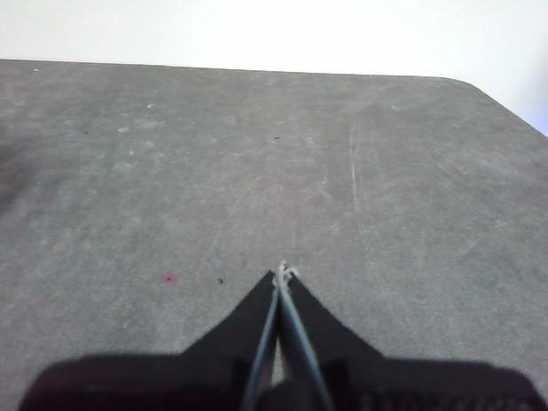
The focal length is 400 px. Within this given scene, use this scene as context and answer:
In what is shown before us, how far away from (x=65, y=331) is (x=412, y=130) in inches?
18.58

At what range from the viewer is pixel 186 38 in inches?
27.36

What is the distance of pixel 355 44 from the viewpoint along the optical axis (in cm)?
71.1

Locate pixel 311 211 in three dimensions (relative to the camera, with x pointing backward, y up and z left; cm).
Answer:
(-37.2, -0.6, -3.5)

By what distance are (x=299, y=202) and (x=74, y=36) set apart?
0.55m

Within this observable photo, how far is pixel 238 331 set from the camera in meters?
0.09

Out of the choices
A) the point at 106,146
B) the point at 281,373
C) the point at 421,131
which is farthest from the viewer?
the point at 421,131

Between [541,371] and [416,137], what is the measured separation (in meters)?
0.34

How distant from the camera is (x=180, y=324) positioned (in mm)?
259

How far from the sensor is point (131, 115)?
1.741ft

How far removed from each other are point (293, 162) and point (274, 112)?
0.487 ft

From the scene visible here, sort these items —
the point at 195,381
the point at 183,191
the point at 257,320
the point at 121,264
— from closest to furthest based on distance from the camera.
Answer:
the point at 195,381 < the point at 257,320 < the point at 121,264 < the point at 183,191

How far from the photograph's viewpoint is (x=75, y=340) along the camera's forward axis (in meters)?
0.25

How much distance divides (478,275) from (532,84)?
63.3cm

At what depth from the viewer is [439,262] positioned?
12.70 inches

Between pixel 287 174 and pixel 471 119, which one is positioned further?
pixel 471 119

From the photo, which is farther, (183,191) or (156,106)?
(156,106)

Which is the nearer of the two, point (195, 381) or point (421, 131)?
point (195, 381)

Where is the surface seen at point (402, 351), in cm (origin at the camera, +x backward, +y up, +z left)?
(-25.1, -9.2, -8.1)

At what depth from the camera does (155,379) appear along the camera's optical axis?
54mm

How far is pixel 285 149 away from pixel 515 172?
0.880 feet

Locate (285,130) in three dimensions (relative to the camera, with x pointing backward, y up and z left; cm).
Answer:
(-52.3, 9.9, -1.6)

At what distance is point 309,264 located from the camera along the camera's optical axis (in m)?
0.31
